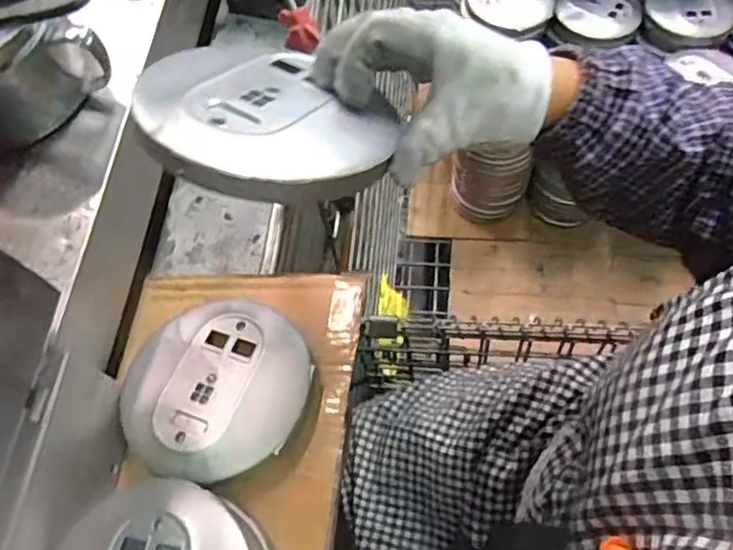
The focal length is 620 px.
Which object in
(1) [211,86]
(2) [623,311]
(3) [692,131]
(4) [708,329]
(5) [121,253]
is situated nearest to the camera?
(4) [708,329]

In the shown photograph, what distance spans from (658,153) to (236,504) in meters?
0.34

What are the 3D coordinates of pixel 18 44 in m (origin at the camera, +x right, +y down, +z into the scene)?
(-0.240, -0.159, 0.430)

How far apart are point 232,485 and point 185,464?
0.113ft

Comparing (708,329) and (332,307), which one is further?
(332,307)

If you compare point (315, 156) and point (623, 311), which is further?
point (623, 311)

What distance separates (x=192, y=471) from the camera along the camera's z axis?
0.41 metres

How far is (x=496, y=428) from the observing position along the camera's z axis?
59.0cm

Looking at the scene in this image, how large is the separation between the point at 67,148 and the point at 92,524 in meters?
0.28

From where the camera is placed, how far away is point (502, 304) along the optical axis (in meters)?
1.15

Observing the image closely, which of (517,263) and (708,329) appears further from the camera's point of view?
(517,263)

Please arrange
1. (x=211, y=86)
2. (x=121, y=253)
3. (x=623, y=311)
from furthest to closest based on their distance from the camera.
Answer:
(x=623, y=311)
(x=121, y=253)
(x=211, y=86)

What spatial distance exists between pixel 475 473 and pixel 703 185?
337 mm

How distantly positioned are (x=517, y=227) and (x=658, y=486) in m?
0.93

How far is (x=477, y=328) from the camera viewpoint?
0.77 meters

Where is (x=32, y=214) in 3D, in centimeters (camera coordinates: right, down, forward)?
(-24.4, -4.4, 45.5)

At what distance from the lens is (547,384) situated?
1.907ft

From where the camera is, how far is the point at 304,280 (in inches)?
19.71

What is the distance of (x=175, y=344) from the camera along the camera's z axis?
46.5 cm

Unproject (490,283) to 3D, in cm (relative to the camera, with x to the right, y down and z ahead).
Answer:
(23.1, 1.7, 116.0)

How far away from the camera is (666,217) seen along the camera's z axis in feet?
1.30

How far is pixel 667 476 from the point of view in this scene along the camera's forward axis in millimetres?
268

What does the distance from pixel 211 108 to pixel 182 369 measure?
218mm
